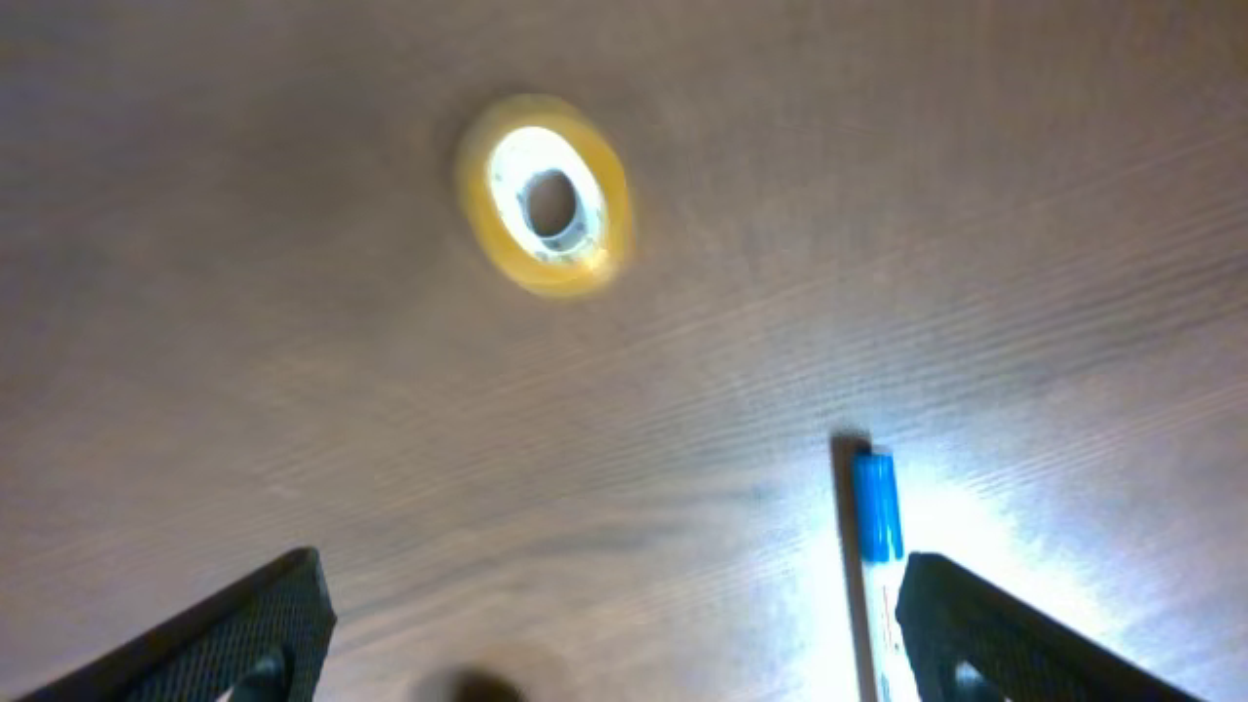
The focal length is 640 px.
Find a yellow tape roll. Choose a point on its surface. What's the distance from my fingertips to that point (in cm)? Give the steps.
Where the fingertips would meet: pixel (617, 581), depth ~ 9.5 cm
Yellow tape roll: pixel (531, 143), depth ~ 19.8 cm
Ahead = object depth - fingertip depth = 19.8 - 9.5 = 10.3 cm
Right of the fingertips ~ -2.7 cm
Down from the fingertips ~ -9.9 cm
Total distance = sqrt(ahead**2 + right**2 + down**2) = sqrt(10.3**2 + (-2.7)**2 + (-9.9)**2) = 14.5 cm
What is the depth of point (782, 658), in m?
0.235
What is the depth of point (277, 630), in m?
0.081
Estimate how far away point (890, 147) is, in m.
0.220
